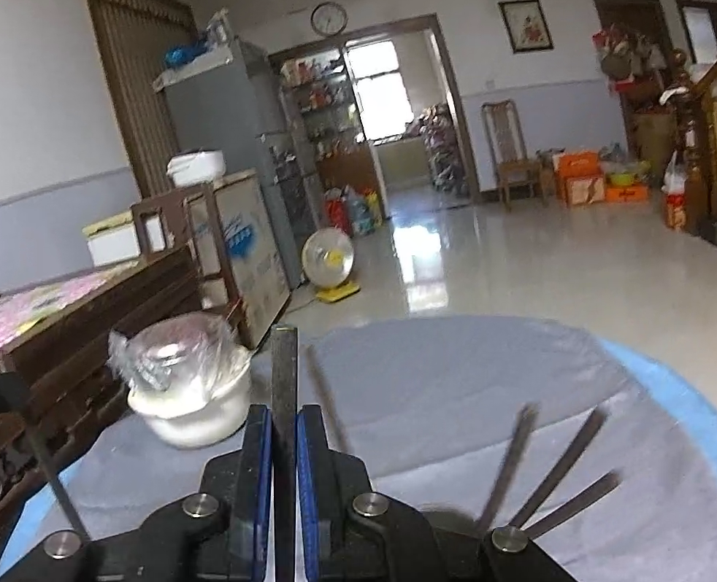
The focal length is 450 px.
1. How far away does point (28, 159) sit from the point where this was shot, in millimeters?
About 1526 millimeters.
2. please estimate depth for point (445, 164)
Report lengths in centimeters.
It's roughly 473.5 centimeters from the lens.
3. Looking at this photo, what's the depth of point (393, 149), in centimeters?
Its depth is about 484.0 centimeters.
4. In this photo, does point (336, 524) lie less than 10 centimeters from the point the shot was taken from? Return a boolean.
True
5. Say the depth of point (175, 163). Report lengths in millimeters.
Point (175, 163) sits about 2244 millimeters away.
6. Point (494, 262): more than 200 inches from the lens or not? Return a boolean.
False
